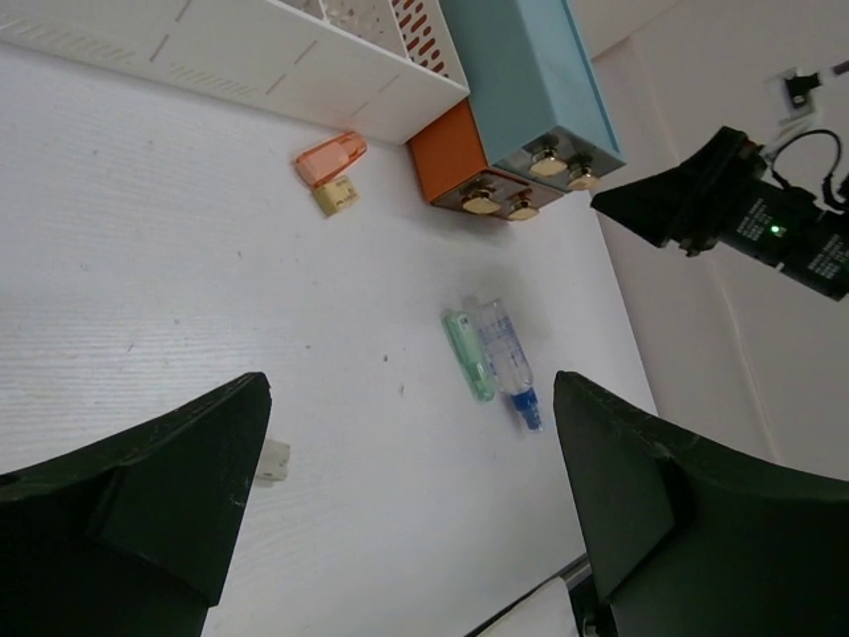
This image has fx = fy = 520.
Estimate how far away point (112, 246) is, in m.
0.272
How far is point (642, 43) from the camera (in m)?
0.847
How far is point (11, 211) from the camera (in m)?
0.242
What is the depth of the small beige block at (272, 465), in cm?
28.0
